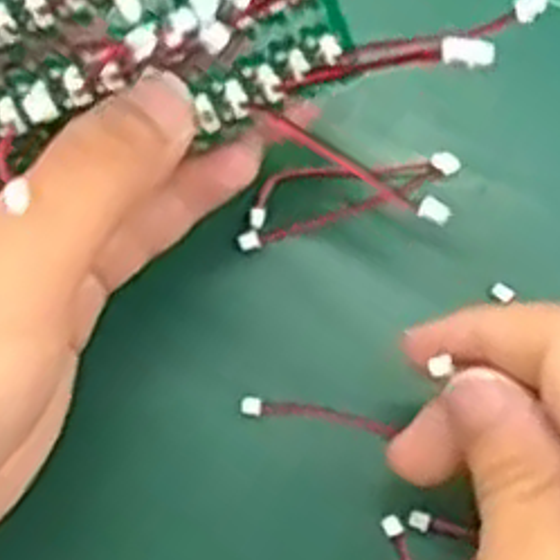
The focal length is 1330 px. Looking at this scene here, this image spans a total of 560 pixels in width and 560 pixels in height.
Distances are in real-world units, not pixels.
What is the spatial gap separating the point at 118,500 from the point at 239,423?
0.035 m

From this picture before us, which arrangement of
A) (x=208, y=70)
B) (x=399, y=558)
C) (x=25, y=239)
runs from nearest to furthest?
(x=25, y=239), (x=208, y=70), (x=399, y=558)

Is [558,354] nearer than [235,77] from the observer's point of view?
Yes

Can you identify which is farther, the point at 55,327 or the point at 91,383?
the point at 91,383

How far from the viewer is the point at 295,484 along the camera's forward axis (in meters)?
0.326

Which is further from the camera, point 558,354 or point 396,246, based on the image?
point 396,246

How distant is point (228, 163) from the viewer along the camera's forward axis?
0.305 metres

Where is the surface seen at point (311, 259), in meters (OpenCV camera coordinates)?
(0.008, -0.005, 0.339)

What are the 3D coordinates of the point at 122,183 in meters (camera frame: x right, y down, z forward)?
(-0.031, -0.019, 0.264)

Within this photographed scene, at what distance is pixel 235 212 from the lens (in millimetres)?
336

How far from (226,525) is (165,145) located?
10.2cm

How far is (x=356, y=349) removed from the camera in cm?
33.4

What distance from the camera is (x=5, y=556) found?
0.317 metres

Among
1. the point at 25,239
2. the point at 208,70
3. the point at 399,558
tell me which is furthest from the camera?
the point at 399,558

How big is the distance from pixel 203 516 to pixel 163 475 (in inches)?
0.55

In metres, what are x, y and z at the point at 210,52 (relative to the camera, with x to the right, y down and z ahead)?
(-0.015, -0.048, 0.283)

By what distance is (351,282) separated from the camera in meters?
0.338

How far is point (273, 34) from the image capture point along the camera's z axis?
286 millimetres

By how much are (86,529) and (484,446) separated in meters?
0.106

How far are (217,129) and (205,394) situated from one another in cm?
7.3

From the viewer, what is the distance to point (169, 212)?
304mm

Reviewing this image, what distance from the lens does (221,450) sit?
32.8 centimetres
